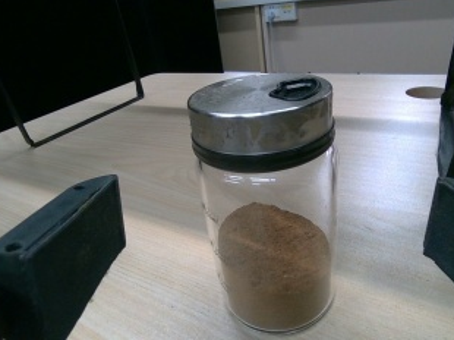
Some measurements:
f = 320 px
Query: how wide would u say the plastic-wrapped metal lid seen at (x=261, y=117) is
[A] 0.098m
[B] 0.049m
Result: [B] 0.049m
